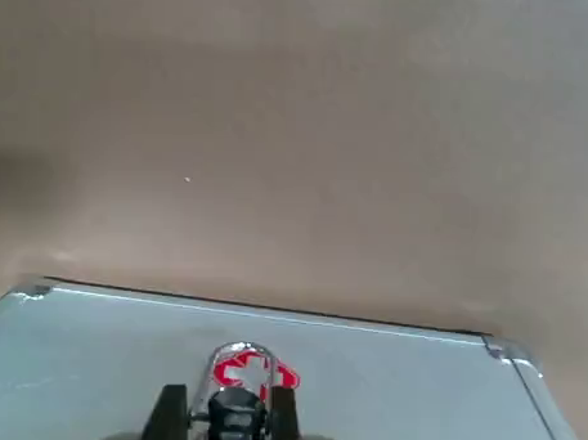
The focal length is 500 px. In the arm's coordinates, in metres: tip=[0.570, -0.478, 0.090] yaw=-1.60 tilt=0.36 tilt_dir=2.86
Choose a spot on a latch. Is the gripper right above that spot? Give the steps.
Latch: at (230, 414)
Going straight down, the gripper lands at: (230, 413)
Error right in the image ≈ 0.002 m
Error up in the image ≈ 0.009 m
Image right, in the arm's axes = (cos(yaw), sin(yaw)) = (cos(-1.60), sin(-1.60)) = (-0.029, -1.000)
Image up, in the arm's axes = (-sin(yaw), cos(yaw)) = (1.000, -0.029)
Move = error right * image right + error up * image up = 0.002 * (-0.029, -1.000) + 0.009 * (1.000, -0.029) = (0.009, -0.002) m
Target = tip + move = (0.570, -0.478) + (0.009, -0.002) = (0.579, -0.480) m
Distance to move = sqrt(0.009^2 + (-0.002)^2) = 0.009 m
Lined up (within 0.02 m)? 0.009 < 0.02, so yes
